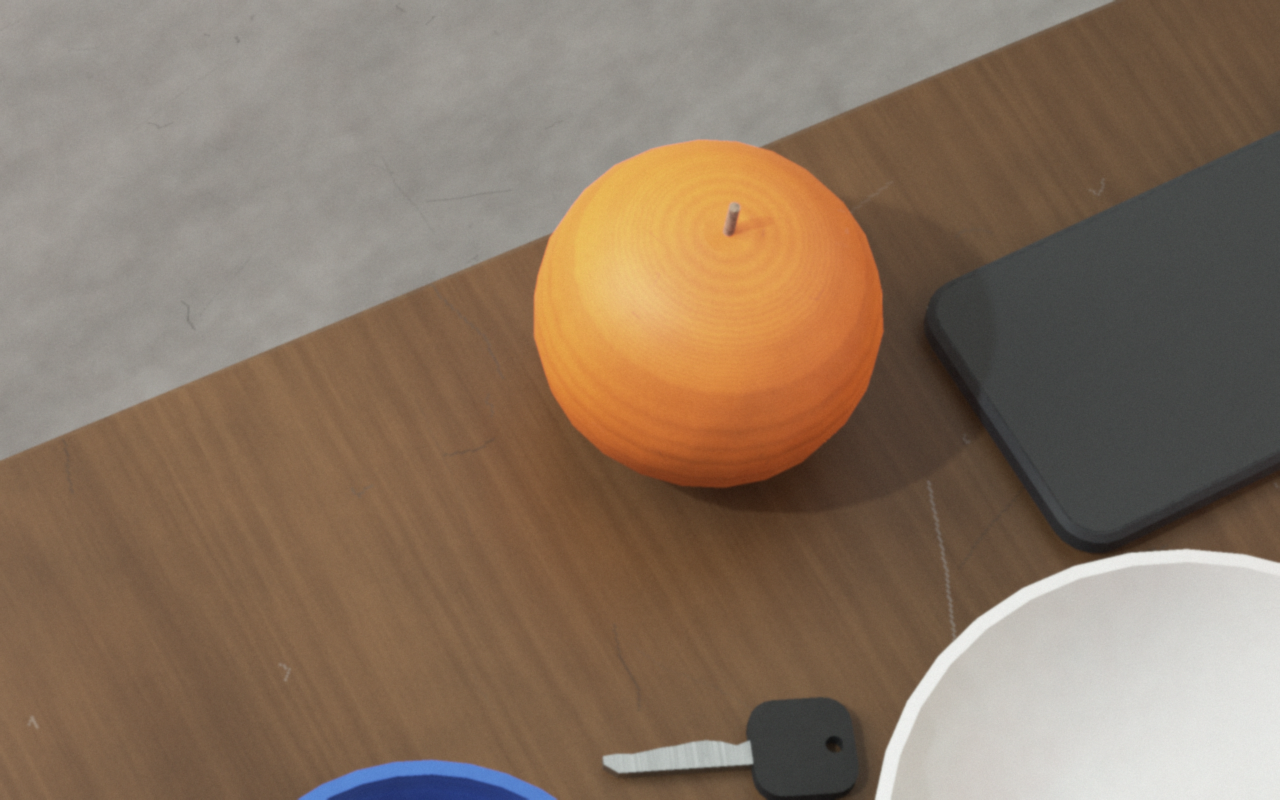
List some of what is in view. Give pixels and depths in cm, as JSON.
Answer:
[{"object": "key", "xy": [768, 751], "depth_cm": 101.5}]

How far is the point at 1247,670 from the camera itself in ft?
3.368

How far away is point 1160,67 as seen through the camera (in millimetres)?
1117

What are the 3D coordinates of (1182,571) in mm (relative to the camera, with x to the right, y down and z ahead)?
(118, 37, 1019)

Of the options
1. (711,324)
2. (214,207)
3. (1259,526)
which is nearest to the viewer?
(711,324)

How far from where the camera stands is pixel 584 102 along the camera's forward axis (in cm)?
157.6

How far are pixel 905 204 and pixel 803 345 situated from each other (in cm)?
10.2

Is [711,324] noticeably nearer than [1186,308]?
Yes

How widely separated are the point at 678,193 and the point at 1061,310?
0.372 feet

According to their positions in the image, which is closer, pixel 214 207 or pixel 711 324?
pixel 711 324

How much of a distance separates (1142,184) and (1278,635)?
0.129 metres

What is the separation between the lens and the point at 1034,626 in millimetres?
1013

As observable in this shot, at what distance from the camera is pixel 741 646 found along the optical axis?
103.1 cm

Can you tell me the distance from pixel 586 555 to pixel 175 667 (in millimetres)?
95

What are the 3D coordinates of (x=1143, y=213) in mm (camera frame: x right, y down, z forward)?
(117, -43, 1087)

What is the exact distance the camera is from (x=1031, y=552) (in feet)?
3.444

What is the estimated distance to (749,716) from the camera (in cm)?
102.3

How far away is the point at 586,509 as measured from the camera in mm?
1043
